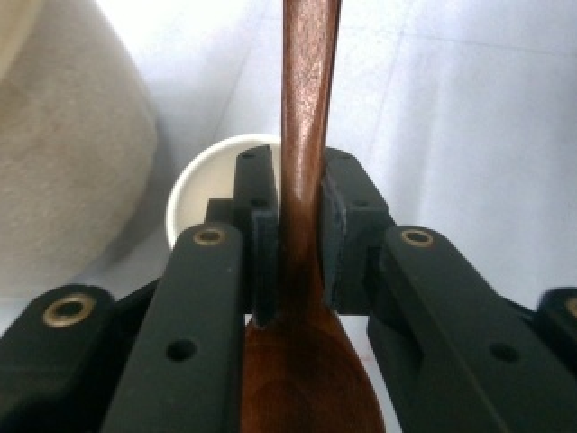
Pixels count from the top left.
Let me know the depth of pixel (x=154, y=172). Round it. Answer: 23 cm
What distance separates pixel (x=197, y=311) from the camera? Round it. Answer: 6 cm
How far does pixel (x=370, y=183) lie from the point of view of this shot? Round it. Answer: 10 cm
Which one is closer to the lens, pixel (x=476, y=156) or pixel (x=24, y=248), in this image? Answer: Pixel (x=24, y=248)
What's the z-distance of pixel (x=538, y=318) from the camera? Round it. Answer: 7 cm
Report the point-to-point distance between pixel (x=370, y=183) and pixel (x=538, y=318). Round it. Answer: 5 cm
